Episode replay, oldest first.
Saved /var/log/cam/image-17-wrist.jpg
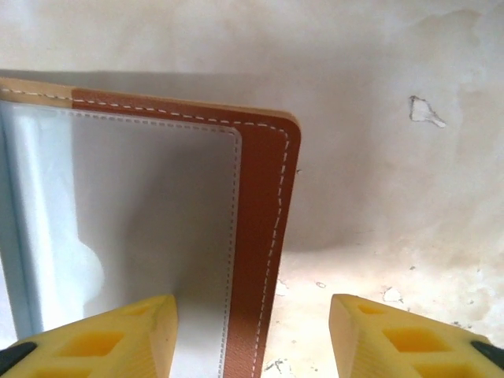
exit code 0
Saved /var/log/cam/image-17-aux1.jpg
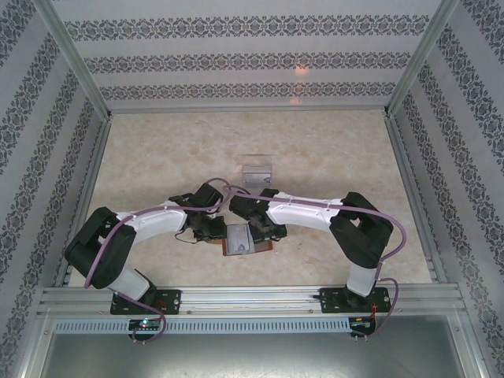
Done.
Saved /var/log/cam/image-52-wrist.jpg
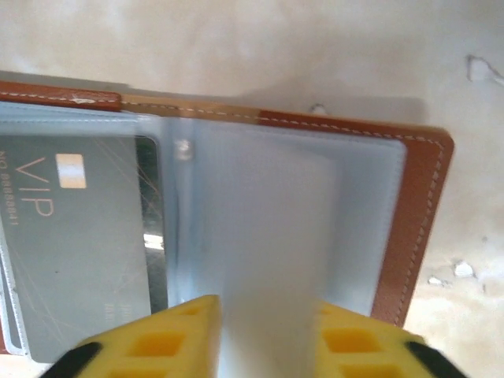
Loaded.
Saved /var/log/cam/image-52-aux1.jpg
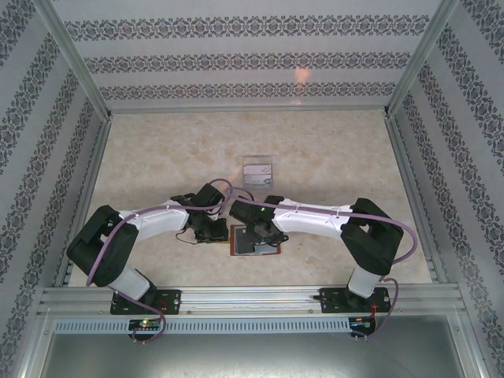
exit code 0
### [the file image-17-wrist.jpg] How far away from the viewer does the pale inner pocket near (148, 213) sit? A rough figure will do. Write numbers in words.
nine centimetres

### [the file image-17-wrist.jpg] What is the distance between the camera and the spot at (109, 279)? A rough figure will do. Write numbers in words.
ten centimetres

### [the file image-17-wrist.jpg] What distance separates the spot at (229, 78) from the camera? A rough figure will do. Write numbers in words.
nine centimetres

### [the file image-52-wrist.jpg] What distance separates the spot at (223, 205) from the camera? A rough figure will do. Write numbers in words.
ten centimetres

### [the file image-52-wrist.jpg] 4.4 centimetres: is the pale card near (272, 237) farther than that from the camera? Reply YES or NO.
YES

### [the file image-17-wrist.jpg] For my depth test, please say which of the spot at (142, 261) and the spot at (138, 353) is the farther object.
the spot at (142, 261)

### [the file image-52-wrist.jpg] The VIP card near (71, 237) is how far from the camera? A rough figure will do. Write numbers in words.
ten centimetres

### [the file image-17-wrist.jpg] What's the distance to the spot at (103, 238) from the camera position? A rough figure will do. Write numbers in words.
nine centimetres

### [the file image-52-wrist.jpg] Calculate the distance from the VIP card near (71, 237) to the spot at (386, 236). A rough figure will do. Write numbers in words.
ten centimetres

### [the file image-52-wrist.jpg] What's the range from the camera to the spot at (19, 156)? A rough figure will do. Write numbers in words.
ten centimetres

